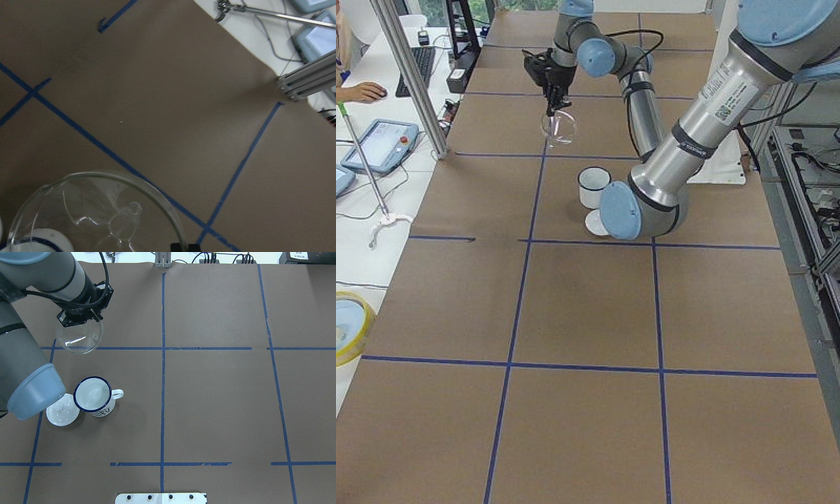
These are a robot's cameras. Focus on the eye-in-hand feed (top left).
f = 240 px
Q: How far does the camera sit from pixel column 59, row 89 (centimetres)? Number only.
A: 43.6
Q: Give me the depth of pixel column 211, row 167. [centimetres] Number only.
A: 52.4
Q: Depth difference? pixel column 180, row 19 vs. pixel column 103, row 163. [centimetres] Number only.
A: 12.3
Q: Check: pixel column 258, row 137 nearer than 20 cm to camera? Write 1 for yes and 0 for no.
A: 0
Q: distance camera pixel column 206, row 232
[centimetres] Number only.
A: 49.2
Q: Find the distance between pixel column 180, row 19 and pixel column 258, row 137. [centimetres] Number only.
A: 33.2
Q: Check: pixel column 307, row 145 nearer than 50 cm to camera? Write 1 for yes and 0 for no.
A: 0
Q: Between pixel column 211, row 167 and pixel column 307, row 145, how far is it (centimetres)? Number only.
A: 27.9
